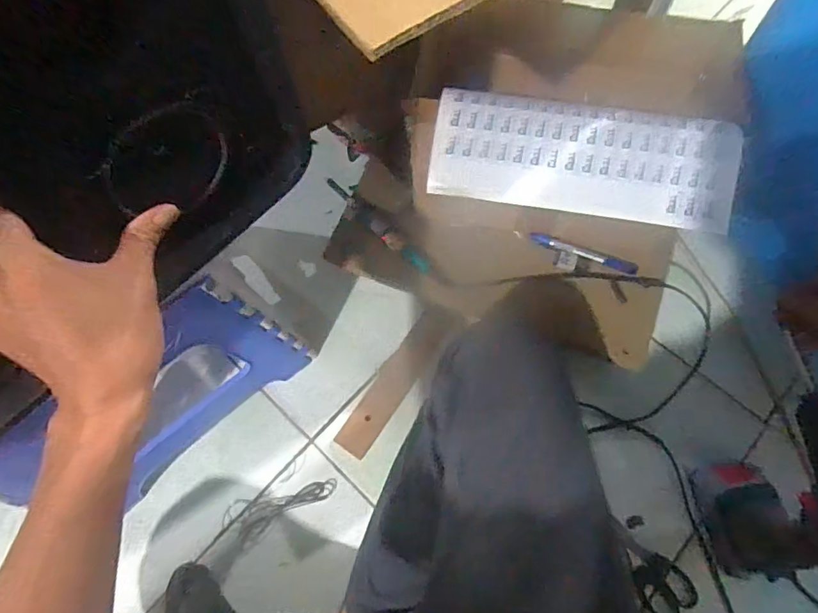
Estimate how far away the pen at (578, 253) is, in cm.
59.0
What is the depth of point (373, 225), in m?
0.60
